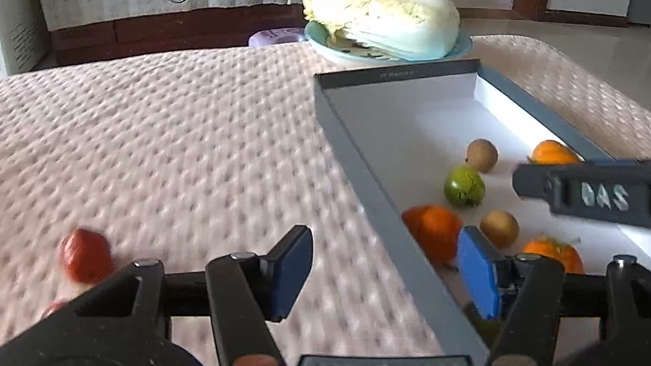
If I drag the green fruit at x=464, y=186 straight away from the red fruit at x=87, y=255, which way does it move in the image, right or left?
Answer: right
Taking horizontal pixel position as a number rising toward the right, does the green fruit at x=464, y=186 score higher than the red fruit at x=87, y=255?
Answer: yes
